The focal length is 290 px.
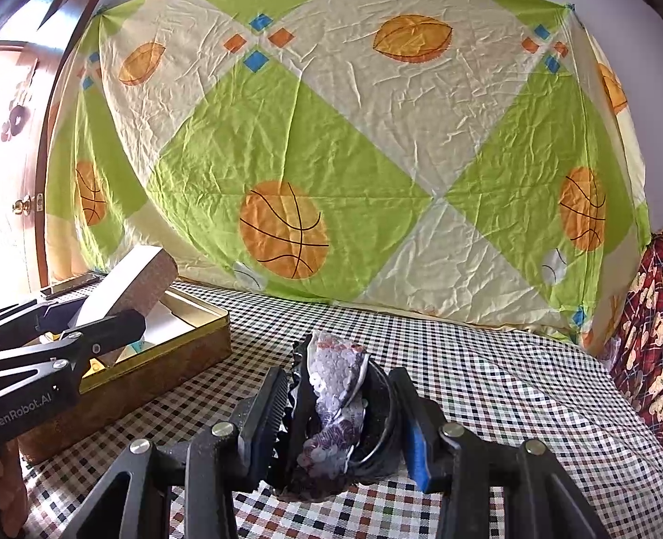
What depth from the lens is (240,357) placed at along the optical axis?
1.040 ft

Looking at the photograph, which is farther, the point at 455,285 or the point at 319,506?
the point at 455,285

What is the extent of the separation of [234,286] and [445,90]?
516 millimetres

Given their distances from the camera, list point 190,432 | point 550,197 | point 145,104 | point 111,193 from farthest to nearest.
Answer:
point 111,193 → point 145,104 → point 550,197 → point 190,432

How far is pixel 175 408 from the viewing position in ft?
0.693

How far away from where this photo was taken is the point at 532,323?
42.8 cm

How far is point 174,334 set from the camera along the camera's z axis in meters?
0.334

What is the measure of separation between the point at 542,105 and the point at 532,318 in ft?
1.310

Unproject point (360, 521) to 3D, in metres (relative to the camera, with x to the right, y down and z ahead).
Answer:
(0.018, 0.159, 0.130)

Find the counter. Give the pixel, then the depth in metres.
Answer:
(519, 398), 0.264 metres

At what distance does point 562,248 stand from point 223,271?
0.633m

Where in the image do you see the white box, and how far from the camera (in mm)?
(131, 282), 135 mm

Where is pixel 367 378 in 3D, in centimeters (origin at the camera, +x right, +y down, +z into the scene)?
(1.3, 3.9, 9.9)

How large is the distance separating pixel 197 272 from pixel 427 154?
472 millimetres

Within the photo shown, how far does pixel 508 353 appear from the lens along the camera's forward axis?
0.361 m

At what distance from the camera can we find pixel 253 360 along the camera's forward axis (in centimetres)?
31.5

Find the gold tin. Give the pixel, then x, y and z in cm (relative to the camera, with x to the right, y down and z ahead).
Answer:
(182, 352), at (-14.7, 7.8, 24.7)

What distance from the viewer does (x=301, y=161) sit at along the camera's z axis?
0.431 meters

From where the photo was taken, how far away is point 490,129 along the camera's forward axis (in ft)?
1.251

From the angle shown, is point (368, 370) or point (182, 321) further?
point (182, 321)
